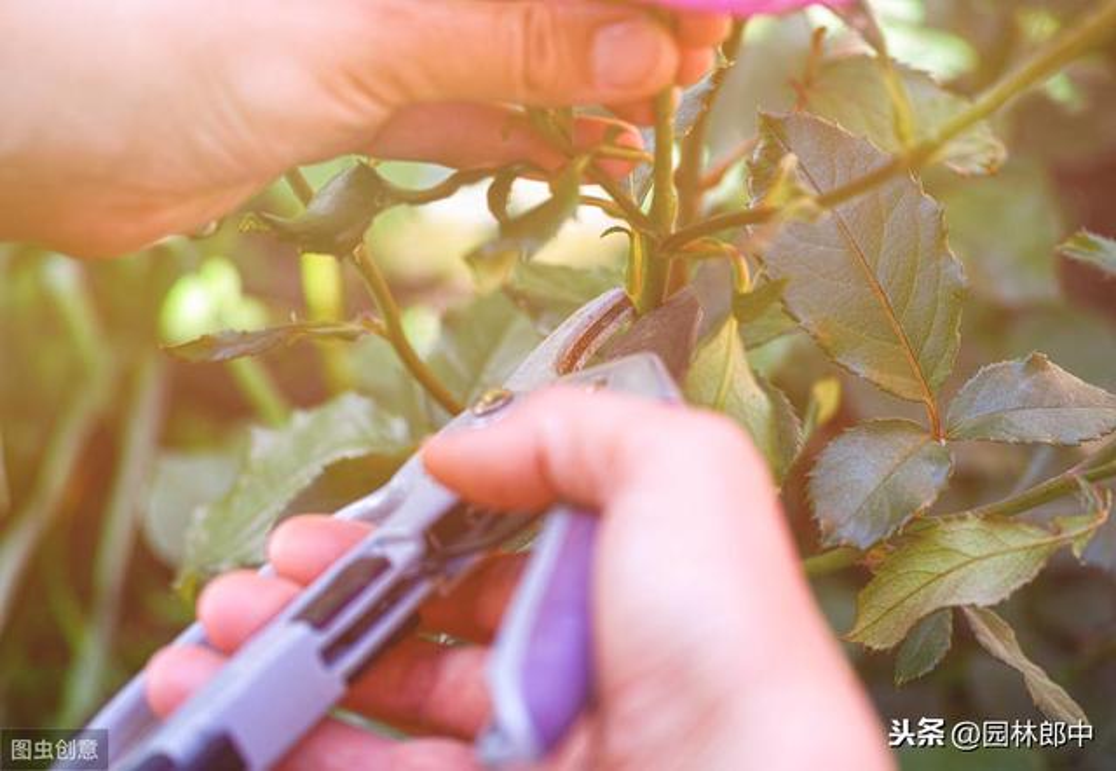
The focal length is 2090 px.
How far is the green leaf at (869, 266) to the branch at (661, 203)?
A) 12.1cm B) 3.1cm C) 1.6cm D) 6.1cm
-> D) 6.1cm
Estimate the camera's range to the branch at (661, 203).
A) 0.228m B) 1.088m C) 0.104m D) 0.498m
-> D) 0.498m
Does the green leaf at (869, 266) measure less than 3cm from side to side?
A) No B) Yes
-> A) No
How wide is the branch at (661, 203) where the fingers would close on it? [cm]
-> 0.6cm.
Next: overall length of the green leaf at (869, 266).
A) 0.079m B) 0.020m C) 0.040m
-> A) 0.079m
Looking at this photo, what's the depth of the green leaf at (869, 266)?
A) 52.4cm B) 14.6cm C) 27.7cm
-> A) 52.4cm
